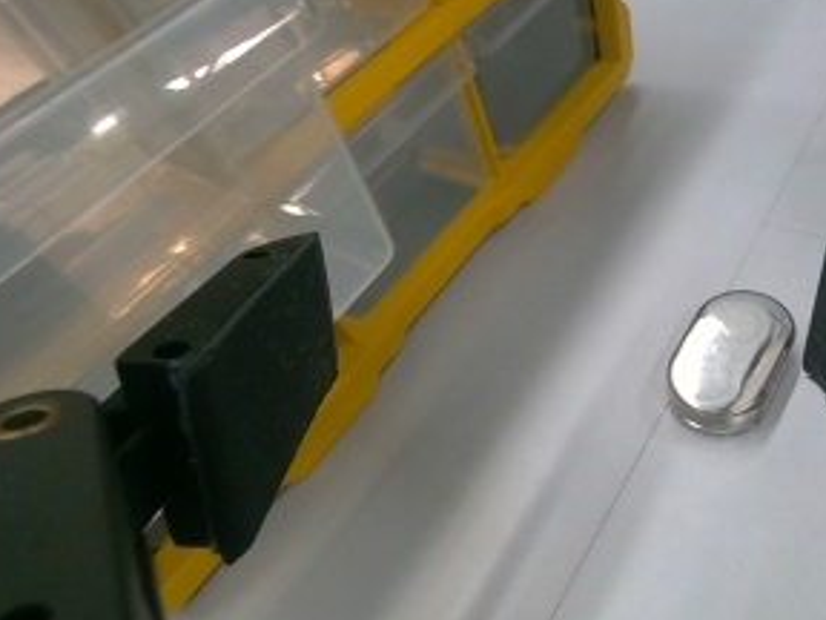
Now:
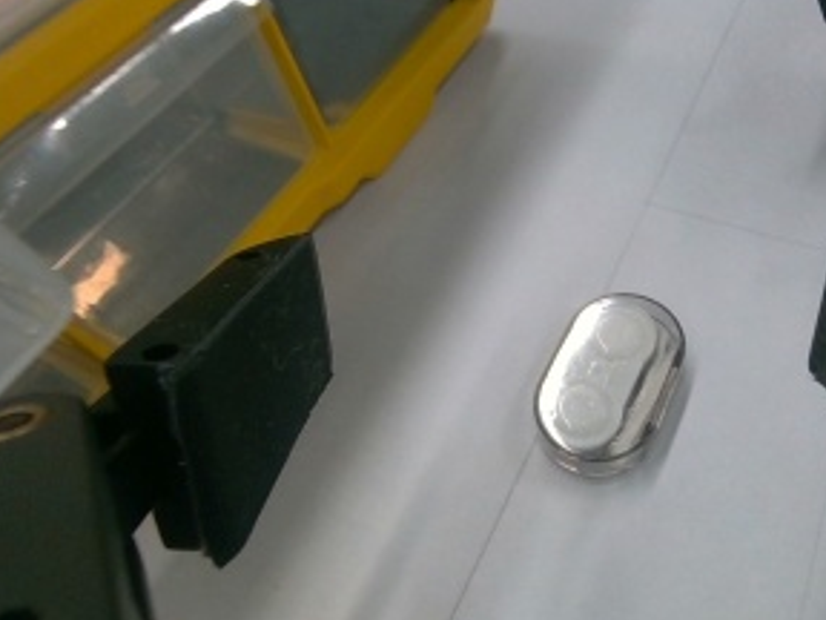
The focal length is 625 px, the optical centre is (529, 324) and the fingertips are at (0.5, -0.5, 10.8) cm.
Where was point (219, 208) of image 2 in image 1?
[406, 226]
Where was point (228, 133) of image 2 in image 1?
[419, 167]
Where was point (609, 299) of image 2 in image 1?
[730, 296]
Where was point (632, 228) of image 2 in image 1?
[751, 242]
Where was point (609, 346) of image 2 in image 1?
[730, 332]
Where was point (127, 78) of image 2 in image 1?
[383, 121]
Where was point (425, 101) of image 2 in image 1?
[574, 142]
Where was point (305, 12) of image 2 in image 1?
[495, 75]
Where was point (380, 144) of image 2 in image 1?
[537, 175]
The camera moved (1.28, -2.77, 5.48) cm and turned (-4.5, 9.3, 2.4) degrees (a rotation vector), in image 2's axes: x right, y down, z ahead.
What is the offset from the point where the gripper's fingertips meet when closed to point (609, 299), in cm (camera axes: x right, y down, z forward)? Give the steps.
In image 1: (730, 296)
Lens distortion: small
With the camera's turn undone = (730, 296) rotated by (4.5, -9.3, -2.4) degrees = (621, 242)
Shift in y = 242 - 299 = -57 px
Pixels from centre = 242 - 324 = -82 px
Depth = (focal length * move down - pixels from centre * move ahead) / shift = (625 * (-2.77) - (-82) * 5.48) / (-57) = (-1731.25 - (-449.36)) / (-57) = -1281.89 / (-57) = 22.5 cm
Right of the camera = (x - centre x) * depth / focal length = (609 - 529) * 22.5 / 625 = 2.9 cm
Down from the camera = (y - centre y) * depth / focal length = (299 - 324) * 22.5 / 625 = -0.9 cm
From the fingertips = (right, down, depth) - fingertips = (2.9, -0.9, 22.5) - (0.5, -0.5, 10.8) = (2.4, -0.4, 11.7) cm
Would the fingertips close on that exact spot? no
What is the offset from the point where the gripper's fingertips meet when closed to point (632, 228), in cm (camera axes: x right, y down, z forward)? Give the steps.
In image 1: (751, 242)
Lens distortion: small
With the camera's turn undone = (751, 242) rotated by (4.5, -9.3, -2.4) degrees = (640, 189)
Shift in y = 189 - 228 = -39 px
Pixels from centre = 189 - 324 = -135 px
Depth = (focal length * move down - pixels from centre * move ahead) / shift = (625 * (-2.77) - (-135) * 5.48) / (-39) = (-1731.25 - (-739.8)) / (-39) = -991.45 / (-39) = 25.4 cm
Right of the camera = (x - centre x) * depth / focal length = (632 - 529) * 25.4 / 625 = 4.2 cm
Down from the camera = (y - centre y) * depth / focal length = (228 - 324) * 25.4 / 625 = -3.9 cm
From the fingertips = (right, down, depth) - fingertips = (4.2, -3.9, 25.4) - (0.5, -0.5, 10.8) = (3.7, -3.4, 14.6) cm
Would the fingertips close on that exact spot? no
